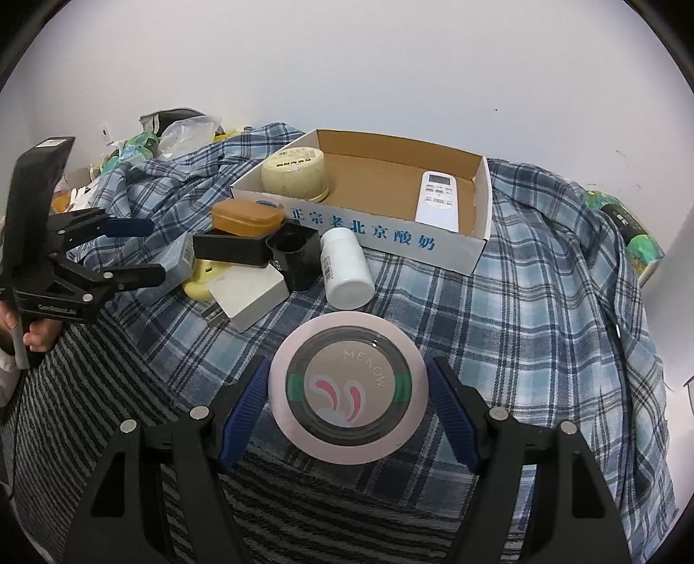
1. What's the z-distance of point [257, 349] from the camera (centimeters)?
17.0 centimeters
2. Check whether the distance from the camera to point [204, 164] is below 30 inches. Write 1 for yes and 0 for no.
1
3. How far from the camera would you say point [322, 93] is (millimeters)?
363 millimeters
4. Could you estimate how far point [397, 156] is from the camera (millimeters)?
320 millimeters
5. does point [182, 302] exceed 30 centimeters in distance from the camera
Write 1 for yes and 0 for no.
0
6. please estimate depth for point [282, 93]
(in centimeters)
37.7 centimeters
